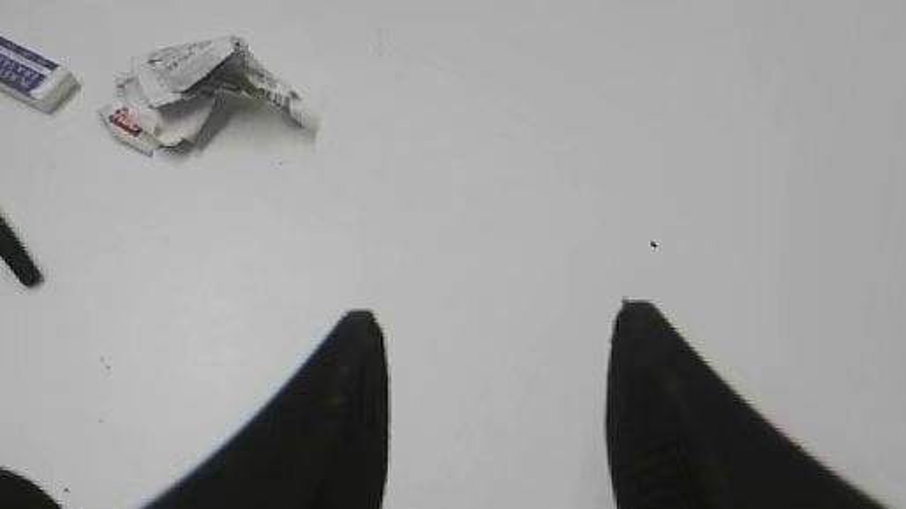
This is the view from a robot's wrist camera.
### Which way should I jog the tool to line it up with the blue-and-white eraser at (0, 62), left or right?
left

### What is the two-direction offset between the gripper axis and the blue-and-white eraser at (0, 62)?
left by 21.0 cm and down by 3.1 cm

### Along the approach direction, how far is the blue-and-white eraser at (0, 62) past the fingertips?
approx. 27.0 cm

